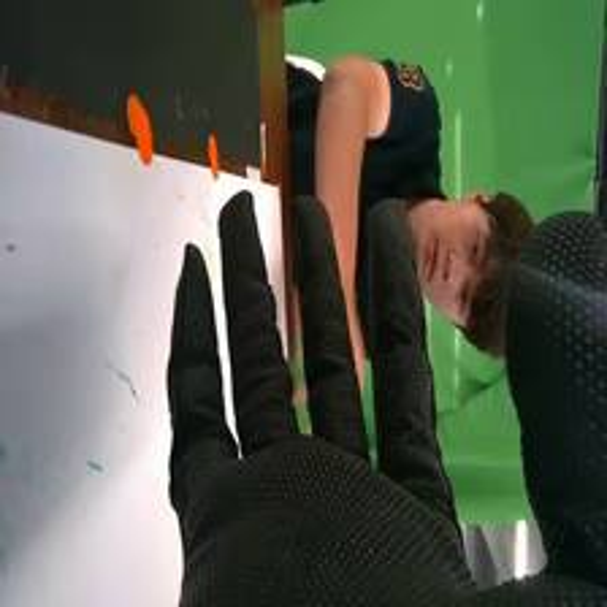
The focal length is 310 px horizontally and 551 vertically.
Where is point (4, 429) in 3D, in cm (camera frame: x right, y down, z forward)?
(-10.5, 2.5, 10.6)

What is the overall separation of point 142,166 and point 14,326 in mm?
79

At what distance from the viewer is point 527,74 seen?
121.4cm

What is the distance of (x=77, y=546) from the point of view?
0.131 m

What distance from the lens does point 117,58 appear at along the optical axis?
0.155 metres

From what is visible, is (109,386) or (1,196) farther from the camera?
(109,386)

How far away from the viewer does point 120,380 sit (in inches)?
6.09

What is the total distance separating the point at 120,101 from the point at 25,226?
0.061 metres

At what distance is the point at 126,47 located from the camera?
0.160m

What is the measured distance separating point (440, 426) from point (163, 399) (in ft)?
4.423

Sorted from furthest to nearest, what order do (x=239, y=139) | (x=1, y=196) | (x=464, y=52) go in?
(x=464, y=52) > (x=239, y=139) > (x=1, y=196)

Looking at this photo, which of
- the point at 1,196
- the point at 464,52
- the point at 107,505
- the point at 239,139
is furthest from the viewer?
the point at 464,52

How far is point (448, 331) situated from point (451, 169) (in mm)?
386

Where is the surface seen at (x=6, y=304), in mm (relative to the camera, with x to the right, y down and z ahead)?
(-105, 1, 107)

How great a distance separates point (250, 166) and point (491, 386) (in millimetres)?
1310

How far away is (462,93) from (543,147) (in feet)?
1.096

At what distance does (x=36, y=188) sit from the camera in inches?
4.59

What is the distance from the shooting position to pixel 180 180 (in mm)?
205

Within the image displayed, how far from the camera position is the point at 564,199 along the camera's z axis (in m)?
1.190

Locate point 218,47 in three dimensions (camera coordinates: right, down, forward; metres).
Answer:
(-0.075, -0.122, 0.259)

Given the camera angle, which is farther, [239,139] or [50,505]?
[239,139]

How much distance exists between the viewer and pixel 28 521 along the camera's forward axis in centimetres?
11.3

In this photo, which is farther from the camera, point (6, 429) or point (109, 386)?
point (109, 386)
